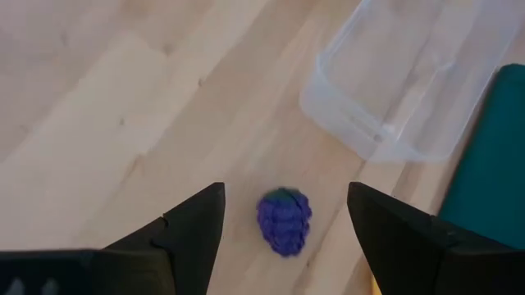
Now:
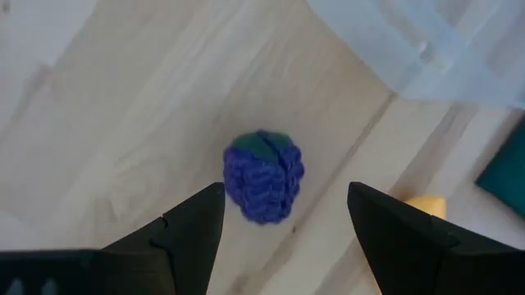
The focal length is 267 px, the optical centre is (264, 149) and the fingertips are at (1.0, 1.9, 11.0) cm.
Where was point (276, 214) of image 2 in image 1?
[296, 245]
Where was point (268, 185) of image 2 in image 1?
[289, 221]
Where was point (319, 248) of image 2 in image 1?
[328, 280]
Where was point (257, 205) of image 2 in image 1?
[281, 238]
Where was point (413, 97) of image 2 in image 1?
[377, 160]
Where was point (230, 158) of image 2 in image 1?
[263, 205]
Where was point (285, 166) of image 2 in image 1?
[300, 206]
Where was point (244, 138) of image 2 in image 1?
[270, 191]
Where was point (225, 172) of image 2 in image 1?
[259, 216]
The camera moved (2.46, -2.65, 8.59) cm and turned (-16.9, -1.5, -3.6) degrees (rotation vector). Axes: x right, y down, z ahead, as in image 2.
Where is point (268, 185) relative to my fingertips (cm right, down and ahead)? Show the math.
Match in image 1: (289, 221)
Lens distortion: small
Without the rotation = (289, 221) rotated by (16.9, 1.5, 3.6) degrees = (293, 142)
Parallax in y = 142 - 185 = -43 px
Pixels from centre = 142 - 149 = -7 px
Depth = (focal length · move down - pixels from centre · move ahead) / parallax = (267 · (-2.65) - (-7) · 8.59) / (-43) = (-707.55 - (-60.13)) / (-43) = -647.42 / (-43) = 15.1 cm
Right of the camera = (x - centre x) · depth / focal length = (268 - 264) · 15.1 / 267 = 0.2 cm
Down from the camera = (y - centre y) · depth / focal length = (185 - 149) · 15.1 / 267 = 2.0 cm
From the fingertips = (right, down, depth) - fingertips = (0.2, 2.0, 15.1) - (1.0, 1.9, 11.0) = (-0.8, 0.1, 4.1) cm
Between the fingers? no
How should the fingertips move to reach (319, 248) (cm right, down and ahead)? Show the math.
Match in image 1: (328, 280)
Lens distortion: small
Without the rotation = (328, 280) rotated by (16.9, 1.5, 3.6) degrees = (324, 196)
Parallax in y = 196 - 248 = -52 px
Pixels from centre = 196 - 149 = 47 px
Depth = (focal length · move down - pixels from centre · move ahead) / parallax = (267 · (-2.65) - 47 · 8.59) / (-52) = (-707.55 - 403.73) / (-52) = -1111.28 / (-52) = 21.4 cm
Right of the camera = (x - centre x) · depth / focal length = (319 - 264) · 21.4 / 267 = 4.4 cm
Down from the camera = (y - centre y) · depth / focal length = (248 - 149) · 21.4 / 267 = 7.9 cm
From the fingertips = (right, down, depth) - fingertips = (4.4, 7.9, 21.4) - (1.0, 1.9, 11.0) = (3.4, 6.0, 10.4) cm
Between the fingers? no
